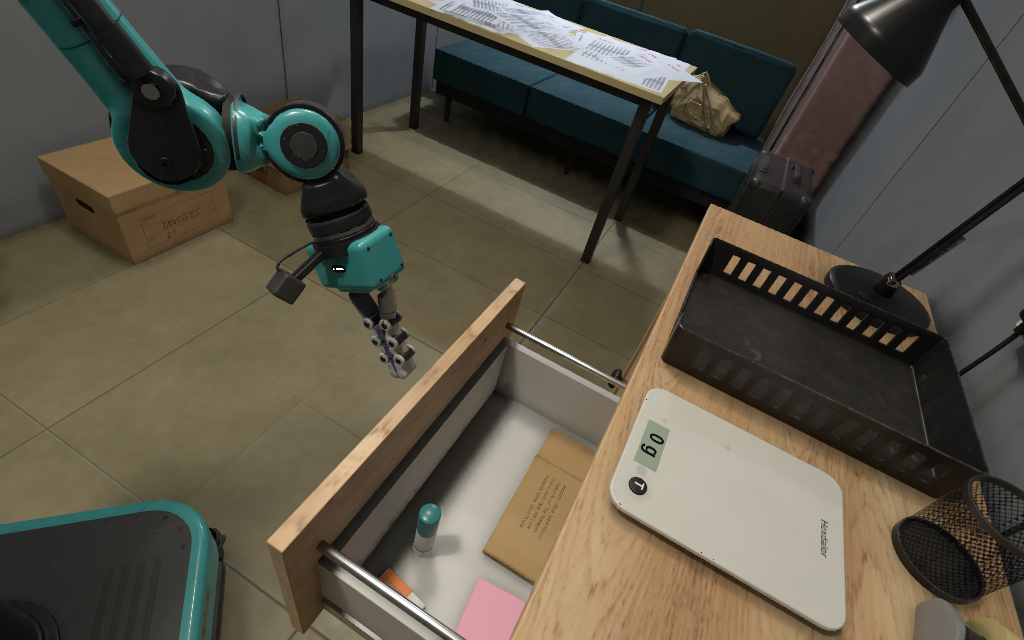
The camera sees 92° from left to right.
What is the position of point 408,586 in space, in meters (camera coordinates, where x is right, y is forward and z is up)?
(-0.123, 0.586, -0.316)

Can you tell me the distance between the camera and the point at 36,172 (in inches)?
62.58

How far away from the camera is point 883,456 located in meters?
0.583

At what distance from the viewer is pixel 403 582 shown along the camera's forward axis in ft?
1.894

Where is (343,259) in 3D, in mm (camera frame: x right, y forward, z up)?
(-166, 486, 59)

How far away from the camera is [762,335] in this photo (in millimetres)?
707

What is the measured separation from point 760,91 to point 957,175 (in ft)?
5.550

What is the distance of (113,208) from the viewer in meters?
1.478

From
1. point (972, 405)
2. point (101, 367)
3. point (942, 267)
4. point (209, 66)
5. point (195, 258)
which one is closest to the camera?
point (972, 405)

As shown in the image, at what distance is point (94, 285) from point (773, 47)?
11.139ft

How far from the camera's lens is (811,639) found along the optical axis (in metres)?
0.416

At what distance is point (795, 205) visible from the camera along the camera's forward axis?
1.871 meters

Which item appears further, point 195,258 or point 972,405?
point 195,258

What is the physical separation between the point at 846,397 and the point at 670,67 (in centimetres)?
173.0

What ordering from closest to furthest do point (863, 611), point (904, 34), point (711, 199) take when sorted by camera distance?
point (863, 611) → point (904, 34) → point (711, 199)

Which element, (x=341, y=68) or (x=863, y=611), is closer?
(x=863, y=611)

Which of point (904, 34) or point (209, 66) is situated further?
point (209, 66)

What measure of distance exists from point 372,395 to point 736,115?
224.7 cm

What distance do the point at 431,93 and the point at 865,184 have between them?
8.407ft

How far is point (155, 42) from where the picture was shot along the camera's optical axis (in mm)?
1720

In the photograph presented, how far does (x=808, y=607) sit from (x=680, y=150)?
2294 millimetres

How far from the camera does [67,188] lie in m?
1.544

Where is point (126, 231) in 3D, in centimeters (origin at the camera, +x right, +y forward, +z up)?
(-120.9, 154.9, 27.8)
